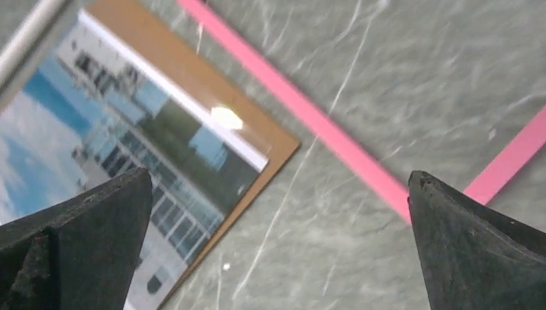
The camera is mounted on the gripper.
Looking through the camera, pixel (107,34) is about 0.611 meters away.
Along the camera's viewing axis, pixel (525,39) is 0.399 meters out.
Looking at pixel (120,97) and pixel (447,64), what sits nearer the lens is pixel (447,64).
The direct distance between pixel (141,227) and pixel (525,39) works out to 0.407 meters.
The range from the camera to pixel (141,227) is 0.143 meters.
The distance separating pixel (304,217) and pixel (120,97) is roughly 0.296 meters.
